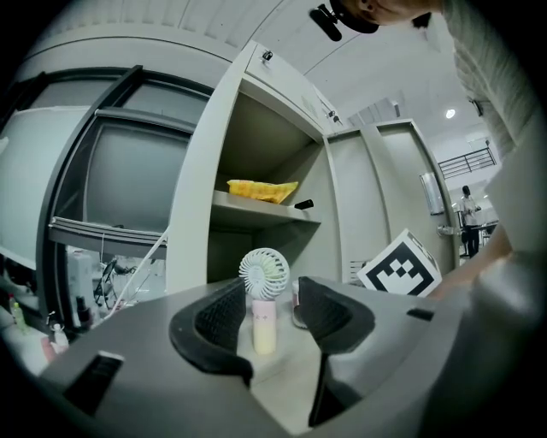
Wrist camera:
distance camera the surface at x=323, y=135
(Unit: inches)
11.9
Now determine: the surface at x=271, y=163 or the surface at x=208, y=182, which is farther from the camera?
surface at x=271, y=163
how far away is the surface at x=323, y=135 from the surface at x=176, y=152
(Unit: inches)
38.0
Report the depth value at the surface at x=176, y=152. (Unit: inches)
29.0
